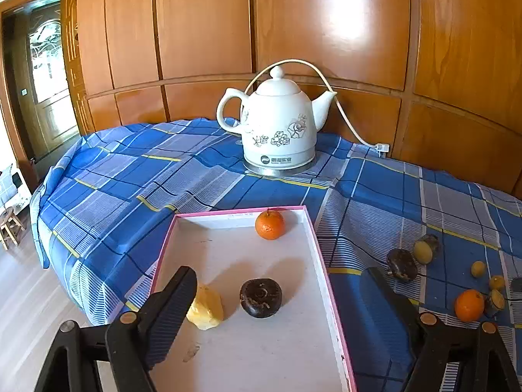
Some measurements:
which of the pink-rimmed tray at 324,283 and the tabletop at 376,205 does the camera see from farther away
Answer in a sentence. Of the two, the pink-rimmed tray at 324,283 and the tabletop at 376,205, the farther is the tabletop.
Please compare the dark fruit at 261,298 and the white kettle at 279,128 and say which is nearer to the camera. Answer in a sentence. In the depth comparison of the dark fruit at 261,298 and the white kettle at 279,128, the closer one is the dark fruit.
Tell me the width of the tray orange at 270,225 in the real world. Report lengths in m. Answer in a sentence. A grasp on the tray orange at 270,225 requires a jaw opening of about 0.040 m.
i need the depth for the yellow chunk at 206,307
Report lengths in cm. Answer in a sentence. The yellow chunk at 206,307 appears at a camera distance of 20.8 cm.
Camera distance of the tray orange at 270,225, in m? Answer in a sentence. Measured from the camera, the tray orange at 270,225 is 0.301 m away.
